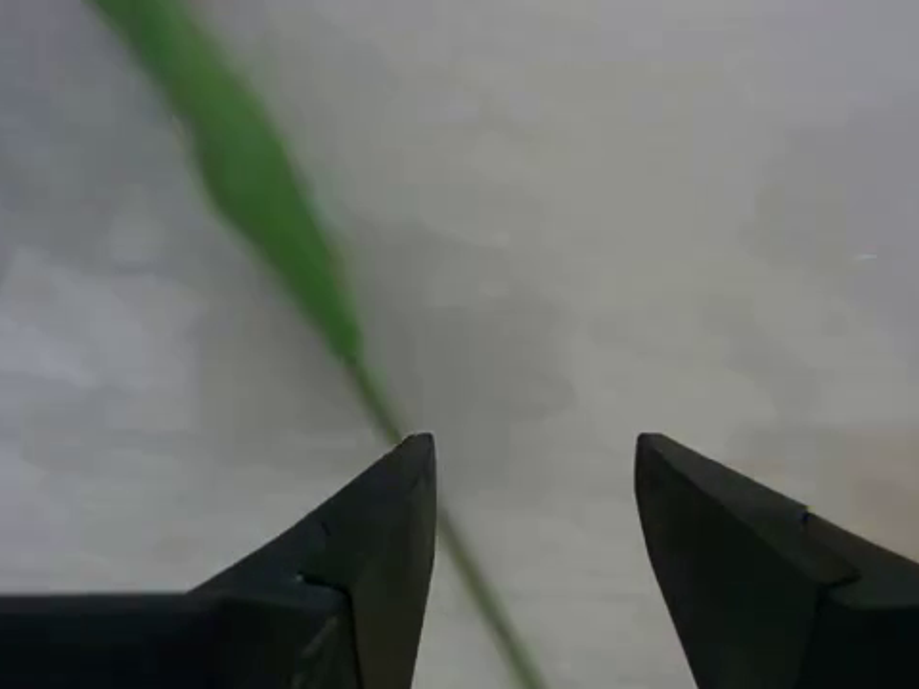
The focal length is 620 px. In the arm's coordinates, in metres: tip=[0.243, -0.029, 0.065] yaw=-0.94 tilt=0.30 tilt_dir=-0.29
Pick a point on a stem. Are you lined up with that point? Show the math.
Stem: at (473, 580)
Where the gripper would land: (458, 377)
Error right in the image ≈ 0.004 m
Error up in the image ≈ -0.064 m
Image right, in the arm's axes = (cos(yaw), sin(yaw)) = (cos(-0.94), sin(-0.94)) = (0.590, -0.808)
Image up, in the arm's axes = (-sin(yaw), cos(yaw)) = (0.808, 0.590)
Move = error right × image right + error up × image up = 0.004 × (0.590, -0.808) + (-0.064) × (0.808, 0.590) = (-0.049, -0.041) m
Target = tip + move = (0.243, -0.029) + (-0.049, -0.041) = (0.194, -0.070) m
Distance to move = √((-0.049)² + (-0.041)²) = 0.064 m
Lined up (within 0.02 m)? 0.064 ≥ 0.02, so no
